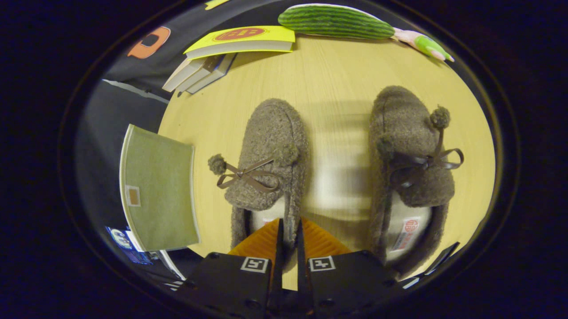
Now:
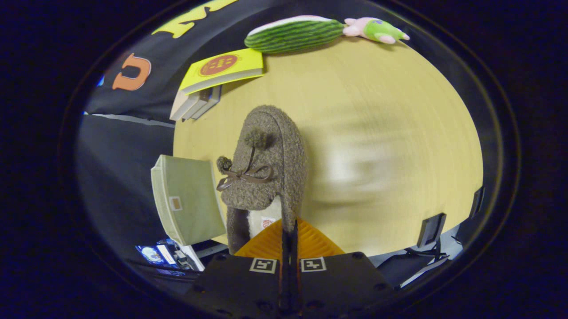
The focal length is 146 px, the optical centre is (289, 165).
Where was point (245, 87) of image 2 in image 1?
[262, 64]
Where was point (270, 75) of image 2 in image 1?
[299, 55]
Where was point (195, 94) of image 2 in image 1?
[199, 60]
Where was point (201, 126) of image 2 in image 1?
[195, 103]
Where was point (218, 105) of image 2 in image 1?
[223, 80]
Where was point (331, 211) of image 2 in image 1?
hidden
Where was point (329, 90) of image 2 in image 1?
[380, 81]
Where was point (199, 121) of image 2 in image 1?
[195, 96]
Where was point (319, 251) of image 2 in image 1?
on the gripper
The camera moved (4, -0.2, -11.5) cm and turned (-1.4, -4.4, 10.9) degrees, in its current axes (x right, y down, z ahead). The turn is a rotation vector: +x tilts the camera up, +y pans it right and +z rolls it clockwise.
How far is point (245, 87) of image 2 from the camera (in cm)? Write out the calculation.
Match in image 1: (262, 64)
Lens distortion: too large to triangulate
Depth by eye ≈ 38.1 cm
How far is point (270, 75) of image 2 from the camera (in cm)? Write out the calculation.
Match in image 1: (299, 55)
Lens distortion: too large to triangulate
Depth by eye ≈ 33.9 cm
